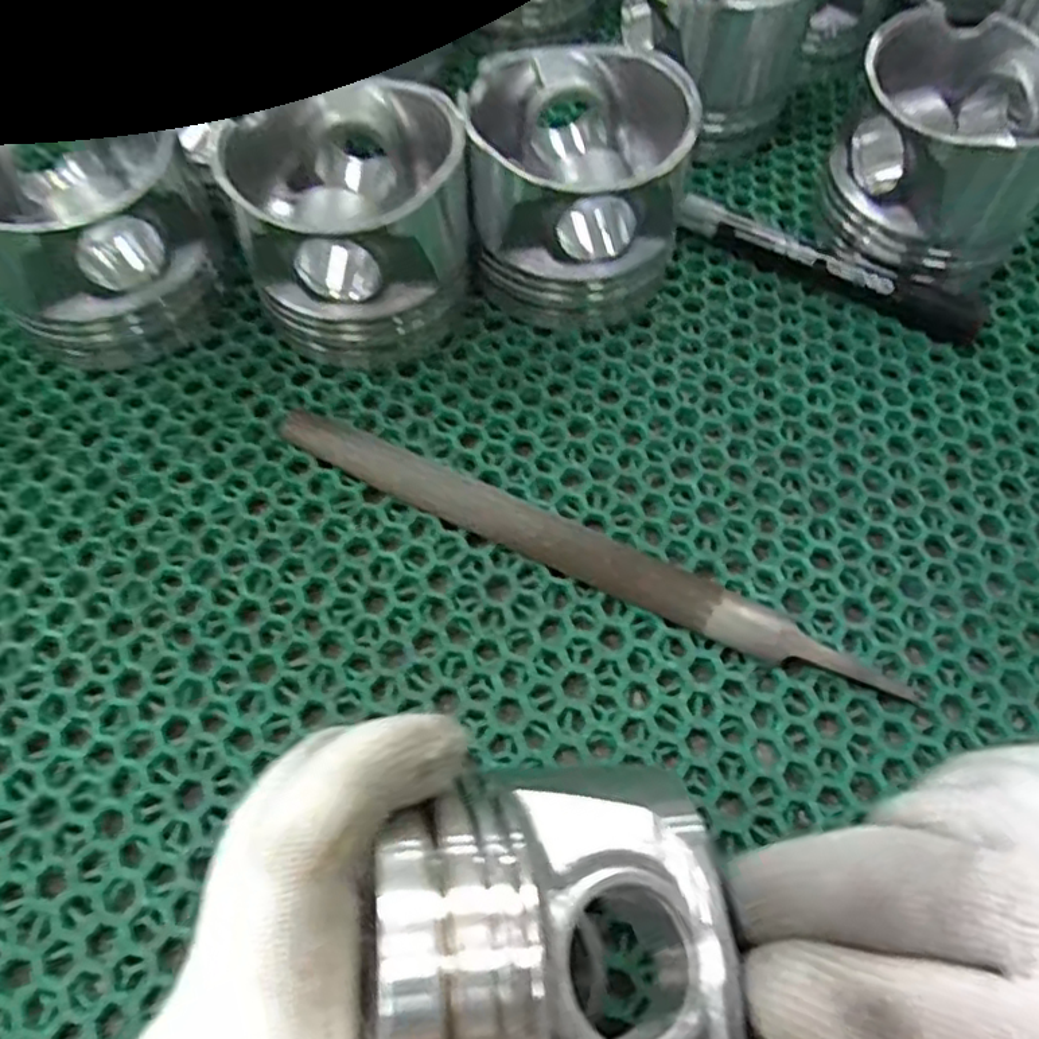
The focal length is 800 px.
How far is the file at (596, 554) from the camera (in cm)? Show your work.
Edges: (283, 423), (917, 699)
Real size: about 24.7 cm
Size in the image = sqrt((917 - 283)^2 + (699 - 423)^2) = 691 px
Distance = focal length * real size / size in the image = 800 * 24.7 / 691 = 28.6 cm
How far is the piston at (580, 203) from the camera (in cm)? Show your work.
Edges: (580, 44), (580, 329)
Real size: about 11.6 cm
Size in the image = 329 - 44 = 285 px
Distance = focal length * real size / size in the image = 800 * 11.6 / 285 = 32.6 cm
